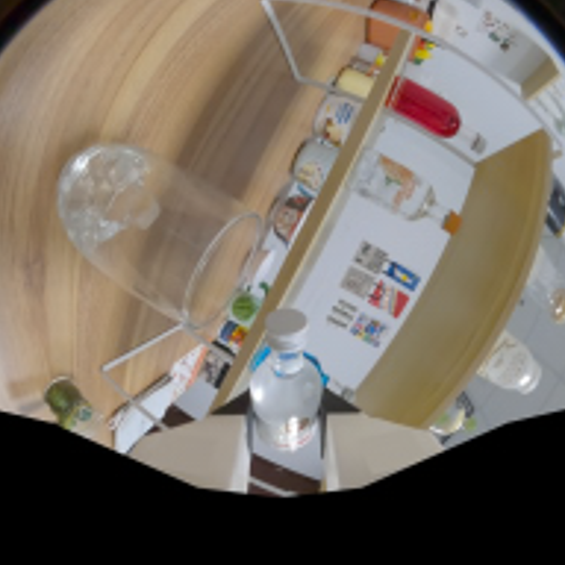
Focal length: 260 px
Input: How far off is the spot at pixel x=363, y=242 from whoever took this picture? [centimeters]
Output: approximately 190.2 centimeters
Input: which one is more distant the spot at pixel x=351, y=257 or the spot at pixel x=98, y=148
Output: the spot at pixel x=351, y=257
Input: Ranking the spot at pixel x=469, y=175 and the spot at pixel x=336, y=89 by distance from the camera, which comes out farther?
Output: the spot at pixel x=469, y=175
